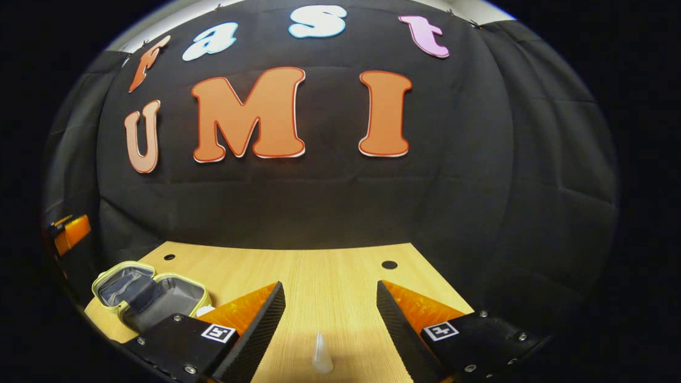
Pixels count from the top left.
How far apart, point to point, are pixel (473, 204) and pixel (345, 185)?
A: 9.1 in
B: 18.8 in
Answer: B
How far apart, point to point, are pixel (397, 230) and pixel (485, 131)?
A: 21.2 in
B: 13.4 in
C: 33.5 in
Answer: A
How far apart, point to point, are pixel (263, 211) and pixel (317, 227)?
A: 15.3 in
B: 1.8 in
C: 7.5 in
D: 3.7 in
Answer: C
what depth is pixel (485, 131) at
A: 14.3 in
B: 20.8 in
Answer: B
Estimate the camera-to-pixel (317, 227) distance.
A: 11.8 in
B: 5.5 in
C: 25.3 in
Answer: C
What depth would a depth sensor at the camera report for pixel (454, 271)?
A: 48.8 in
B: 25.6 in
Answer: B
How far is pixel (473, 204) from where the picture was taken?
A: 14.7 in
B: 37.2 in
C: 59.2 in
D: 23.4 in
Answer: D
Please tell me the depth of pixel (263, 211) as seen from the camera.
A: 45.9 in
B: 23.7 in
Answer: B
